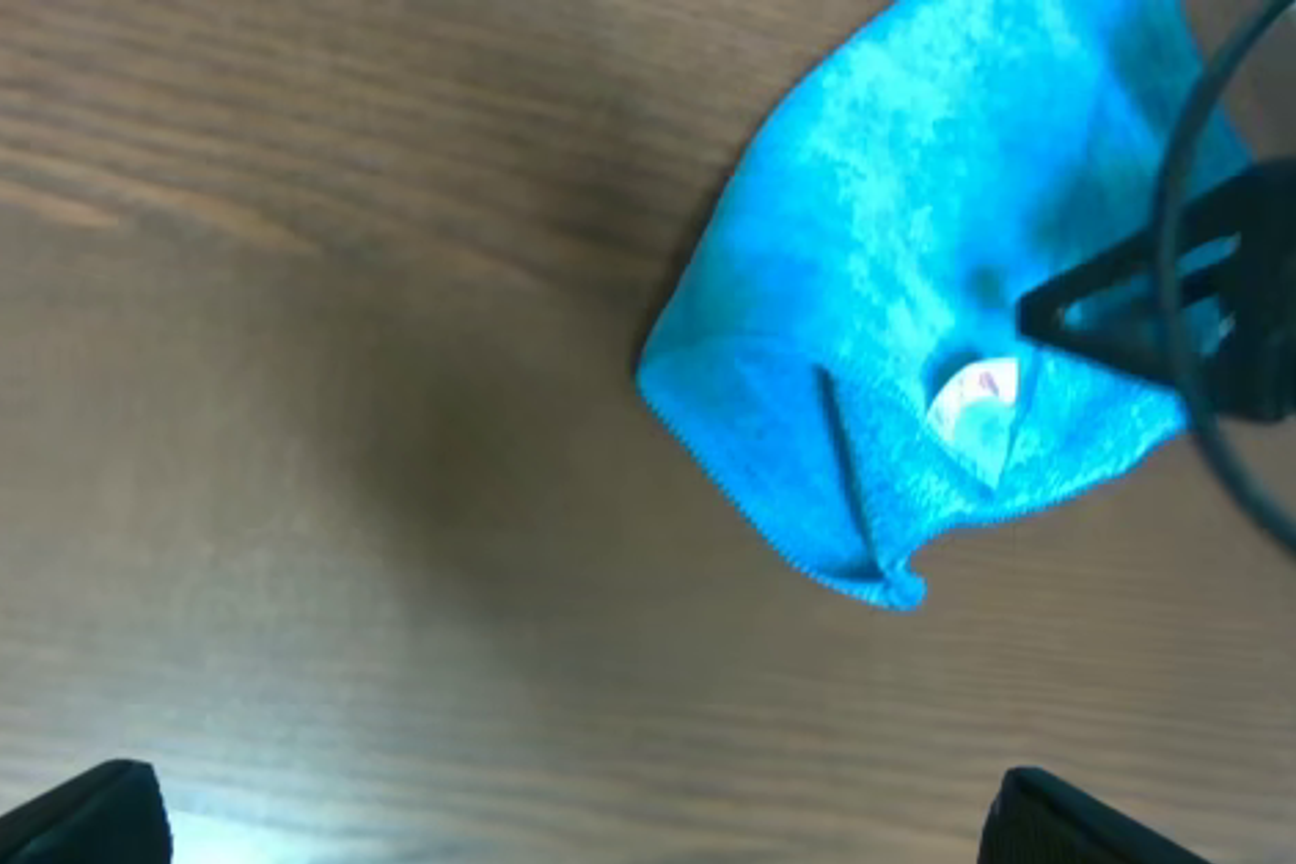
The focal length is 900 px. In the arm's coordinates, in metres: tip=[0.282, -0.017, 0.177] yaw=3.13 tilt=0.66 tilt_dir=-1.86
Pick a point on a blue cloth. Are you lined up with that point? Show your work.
Blue cloth: at (947, 169)
Where the gripper would land, going straight down: (436, 707)
Error right in the picture ~ 0.178 m
Error up in the picture ~ 0.193 m
Picture right, in the arm's axes = (cos(yaw), sin(yaw)) = (cos(3.13), sin(3.13)) = (-1.000, 0.012)
Picture up, in the arm's axes = (-sin(yaw), cos(yaw)) = (-0.012, -1.000)
Move = error right * picture right + error up * picture up = 0.178 * (-1.000, 0.012) + 0.193 * (-0.012, -1.000) = (-0.180, -0.191) m
Goal = tip + move = (0.282, -0.017) + (-0.180, -0.191) = (0.102, -0.208) m
Length of the move = sqrt((-0.180)**2 + (-0.191)**2) = 0.262 m
Lined up (within 0.02 m)? 0.262 >= 0.02, so no
